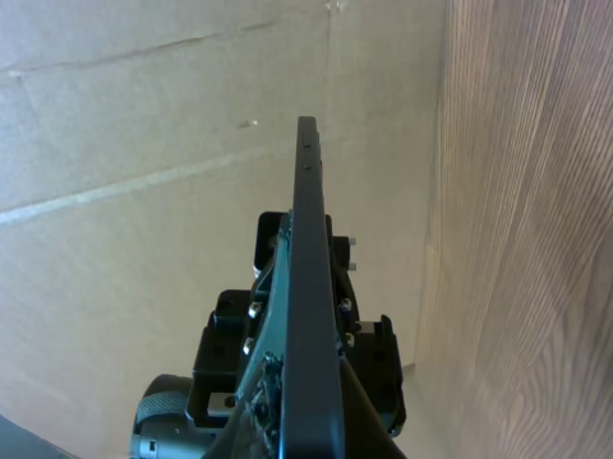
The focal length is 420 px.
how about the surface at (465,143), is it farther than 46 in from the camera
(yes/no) no
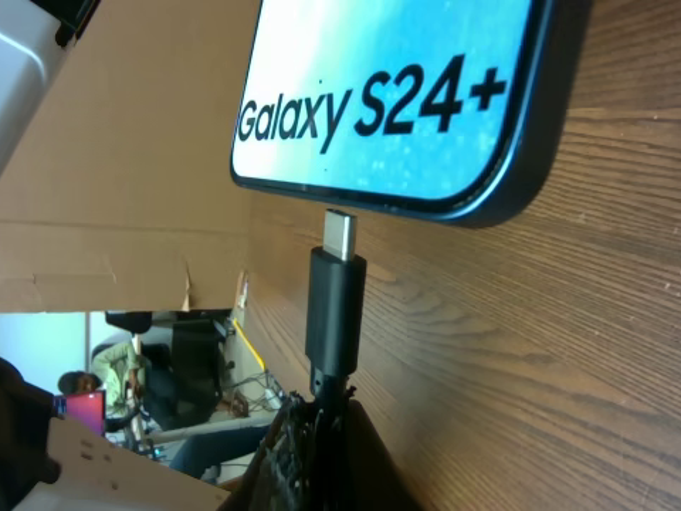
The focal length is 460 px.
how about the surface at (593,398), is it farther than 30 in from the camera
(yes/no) no
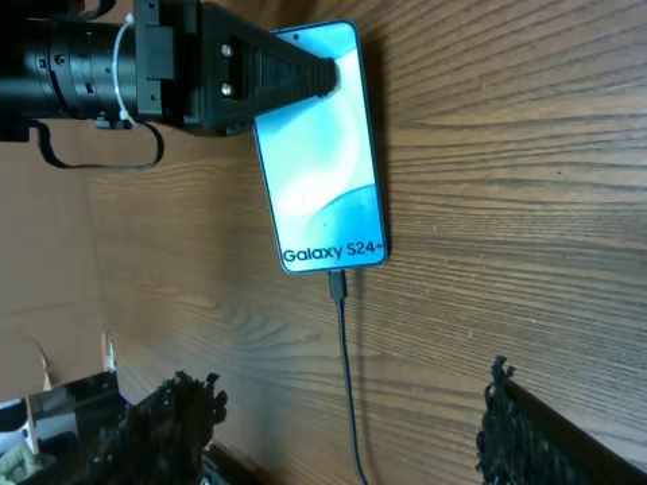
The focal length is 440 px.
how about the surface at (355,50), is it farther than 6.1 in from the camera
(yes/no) yes
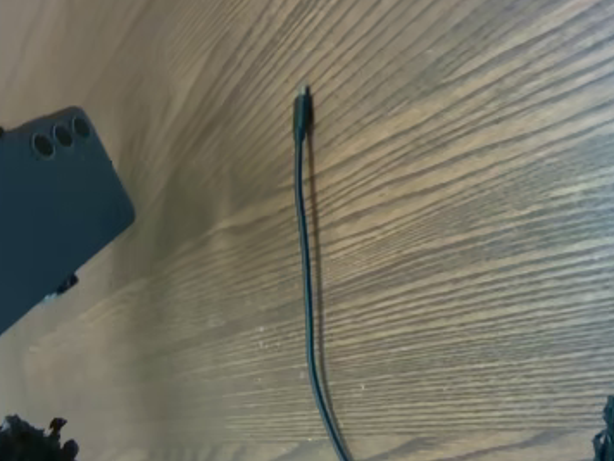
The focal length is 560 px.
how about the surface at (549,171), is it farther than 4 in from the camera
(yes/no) yes
